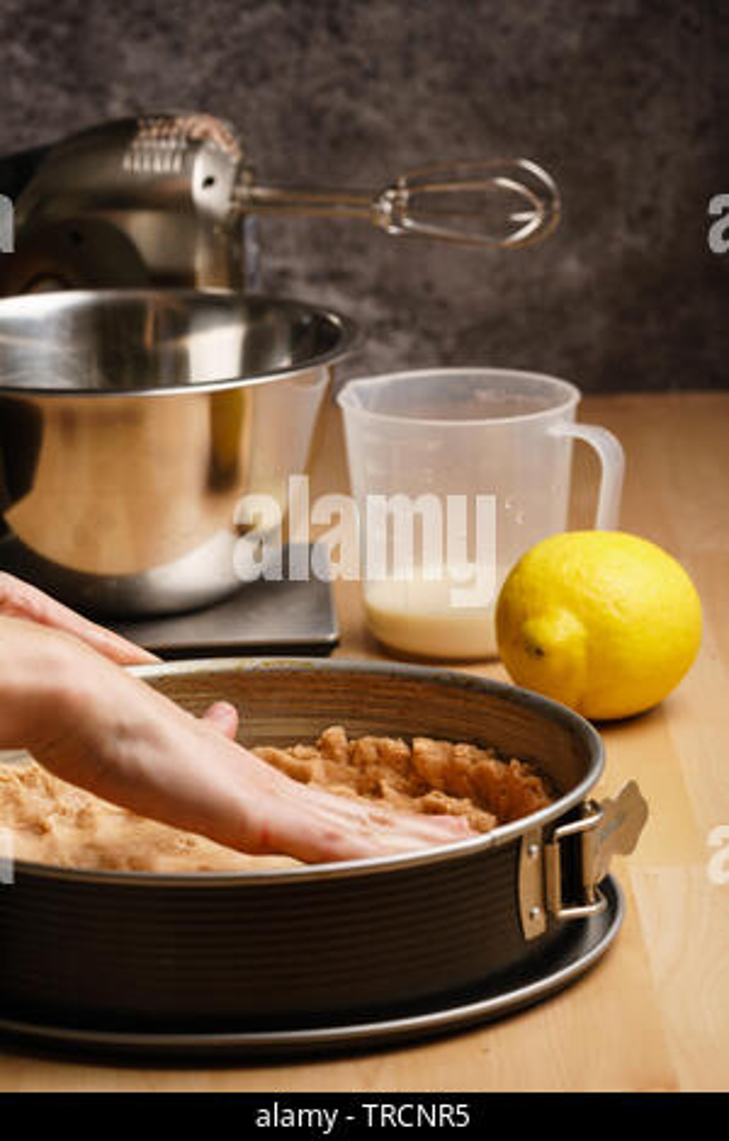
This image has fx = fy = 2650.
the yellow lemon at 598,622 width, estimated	7.1 centimetres
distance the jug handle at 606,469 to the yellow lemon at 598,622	10.1 centimetres
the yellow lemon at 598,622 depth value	101.3 centimetres
